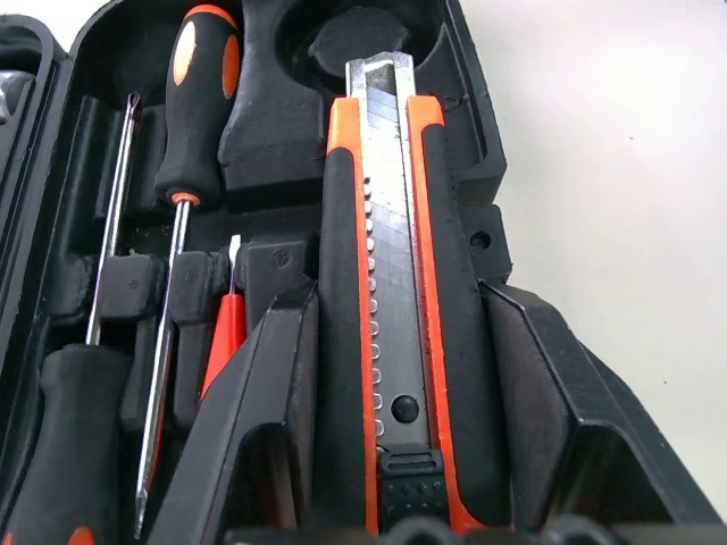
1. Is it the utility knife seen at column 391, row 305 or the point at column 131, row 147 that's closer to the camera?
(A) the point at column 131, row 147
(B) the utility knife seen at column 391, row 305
(B) the utility knife seen at column 391, row 305
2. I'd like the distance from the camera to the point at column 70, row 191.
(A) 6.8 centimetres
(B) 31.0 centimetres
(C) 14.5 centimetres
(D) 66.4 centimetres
(C) 14.5 centimetres
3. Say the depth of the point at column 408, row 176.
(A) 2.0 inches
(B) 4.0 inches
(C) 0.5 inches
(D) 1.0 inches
(B) 4.0 inches
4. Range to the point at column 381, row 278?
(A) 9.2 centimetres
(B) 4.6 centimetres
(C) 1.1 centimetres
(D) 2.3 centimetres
(A) 9.2 centimetres
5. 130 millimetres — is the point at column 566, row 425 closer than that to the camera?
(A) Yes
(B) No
(A) Yes
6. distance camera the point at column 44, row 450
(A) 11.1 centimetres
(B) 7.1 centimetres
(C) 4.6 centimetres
(A) 11.1 centimetres
